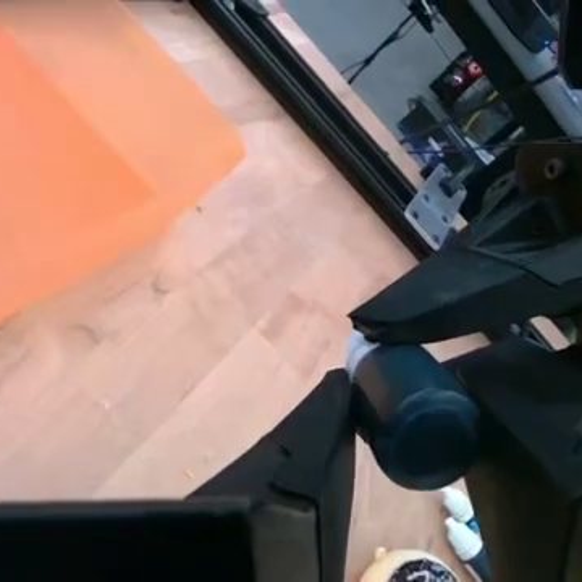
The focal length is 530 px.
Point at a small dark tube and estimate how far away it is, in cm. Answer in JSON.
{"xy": [408, 422], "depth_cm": 8.3}
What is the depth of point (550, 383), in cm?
12.3
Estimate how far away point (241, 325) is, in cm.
31.2
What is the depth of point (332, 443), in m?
0.072
